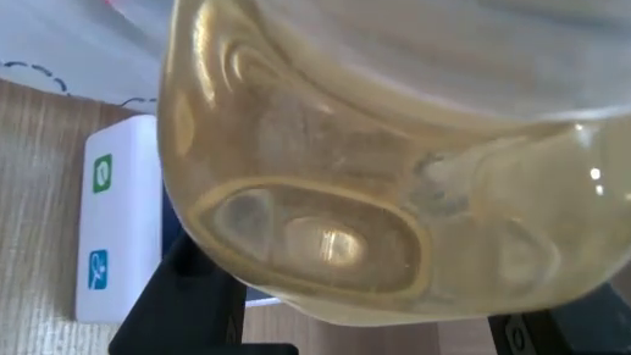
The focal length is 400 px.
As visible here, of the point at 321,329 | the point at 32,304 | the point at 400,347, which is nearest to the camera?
the point at 32,304

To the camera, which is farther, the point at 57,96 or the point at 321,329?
the point at 321,329

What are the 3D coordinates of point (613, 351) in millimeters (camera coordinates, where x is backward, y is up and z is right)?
(-64, -29, 49)

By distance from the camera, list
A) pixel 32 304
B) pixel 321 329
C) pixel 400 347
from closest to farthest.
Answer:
pixel 32 304, pixel 321 329, pixel 400 347

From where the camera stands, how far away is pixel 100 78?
17.9cm

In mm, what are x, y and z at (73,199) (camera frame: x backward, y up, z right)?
(-202, -11, -123)

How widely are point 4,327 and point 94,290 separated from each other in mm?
39

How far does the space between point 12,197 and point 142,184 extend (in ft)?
0.214

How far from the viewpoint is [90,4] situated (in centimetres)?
16.3

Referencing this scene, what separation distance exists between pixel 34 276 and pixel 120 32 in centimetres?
11.9

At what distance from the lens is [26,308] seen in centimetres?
18.0

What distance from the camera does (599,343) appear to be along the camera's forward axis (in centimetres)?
6.4

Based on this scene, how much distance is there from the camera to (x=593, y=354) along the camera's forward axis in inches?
2.51

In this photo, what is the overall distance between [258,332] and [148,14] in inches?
8.41

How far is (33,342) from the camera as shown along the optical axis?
180mm

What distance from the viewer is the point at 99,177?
19.2 cm

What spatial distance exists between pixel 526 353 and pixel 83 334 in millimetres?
200

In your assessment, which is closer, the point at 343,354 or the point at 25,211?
the point at 25,211

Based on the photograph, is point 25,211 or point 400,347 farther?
point 400,347

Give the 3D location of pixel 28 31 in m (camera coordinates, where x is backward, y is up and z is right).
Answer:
(-0.157, 0.058, -0.114)

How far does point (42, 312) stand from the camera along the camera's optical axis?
0.604 feet

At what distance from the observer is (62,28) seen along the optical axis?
162 mm

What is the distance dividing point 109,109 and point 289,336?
20.5cm
